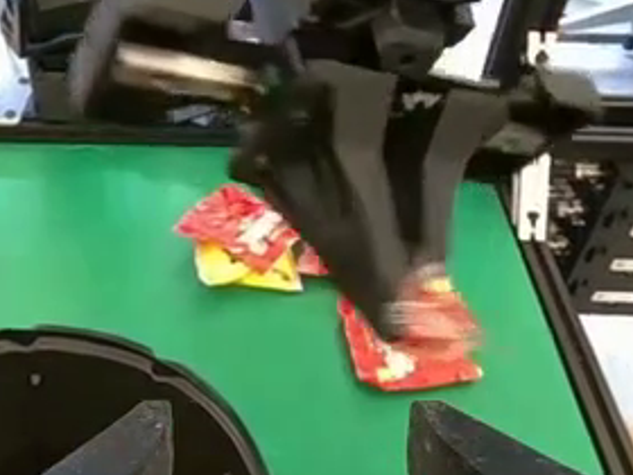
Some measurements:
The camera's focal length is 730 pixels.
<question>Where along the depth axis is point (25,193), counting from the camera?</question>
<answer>around 54.8 cm</answer>
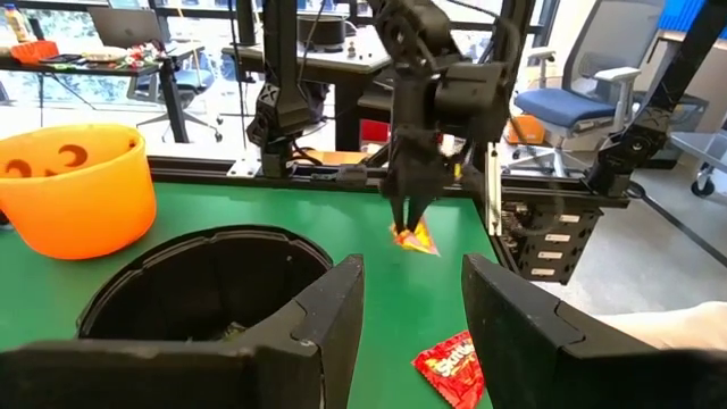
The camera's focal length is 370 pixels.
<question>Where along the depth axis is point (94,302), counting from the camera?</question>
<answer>around 25.2 cm</answer>
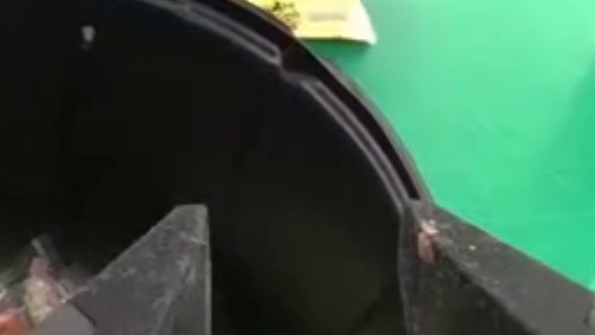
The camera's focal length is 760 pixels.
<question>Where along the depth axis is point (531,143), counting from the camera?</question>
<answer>around 40.4 cm</answer>
